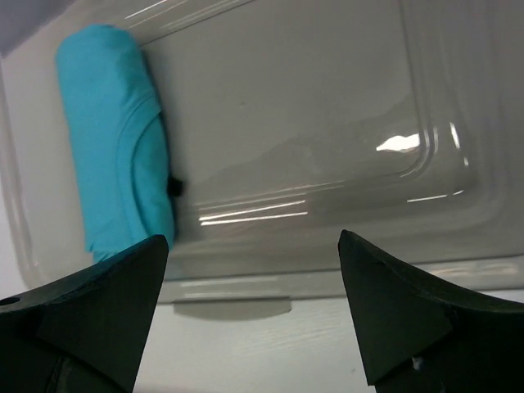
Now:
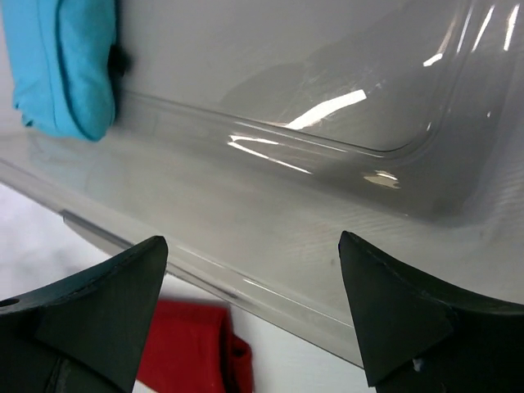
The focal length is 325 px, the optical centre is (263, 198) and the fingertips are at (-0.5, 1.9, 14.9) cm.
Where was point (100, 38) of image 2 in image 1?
[162, 172]
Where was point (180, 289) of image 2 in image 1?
out of view
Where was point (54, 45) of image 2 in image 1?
[130, 185]
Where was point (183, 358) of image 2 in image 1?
out of view
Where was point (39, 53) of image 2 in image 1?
[115, 197]
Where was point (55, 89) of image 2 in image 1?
[131, 219]
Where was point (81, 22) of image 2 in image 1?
[150, 162]
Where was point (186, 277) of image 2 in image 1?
out of view
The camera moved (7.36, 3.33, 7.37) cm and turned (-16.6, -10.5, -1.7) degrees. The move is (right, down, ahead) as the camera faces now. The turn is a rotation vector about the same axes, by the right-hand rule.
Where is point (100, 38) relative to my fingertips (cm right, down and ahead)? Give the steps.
In image 1: (162, 172)
Lens distortion: small
Without the rotation = (162, 172) rotated by (16.6, 10.5, 1.7) degrees = (222, 73)
Shift in x = 222 − 100 = 122 px
Pixels from centre = 222 − 263 = -41 px
Depth = (focal length × move right − pixels from centre × move ahead) ÷ shift = (325 × 7.36 − (-41) × 7.37) ÷ 122 = (2392 − (-302.17)) ÷ 122 = 2694.17 ÷ 122 = 22.1 cm
Right of the camera ≈ -11.3 cm
Down from the camera ≈ -11.1 cm
Offset = (right, down, depth) − fingertips = (-11.3, -11.1, 22.1) − (-0.5, 1.9, 14.9) = (-10.8, -13.0, 7.2) cm
Between the fingers? no
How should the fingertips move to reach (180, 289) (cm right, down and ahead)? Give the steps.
In image 1: out of view, so can't triangulate
Estimated depth ≈ 32.2 cm
Right of the camera = (x − centre x) × depth ÷ focal length = (180 − 263) × 32.2 ÷ 325 = -8.2 cm
Down from the camera = (y − centre y) × depth ÷ focal length = (289 − 198) × 32.2 ÷ 325 = 9.0 cm
Offset = (right, down, depth) − fingertips = (-8.2, 9.0, 32.2) − (-0.5, 1.9, 14.9) = (-7.7, 7.1, 17.3) cm
Between the fingers? no
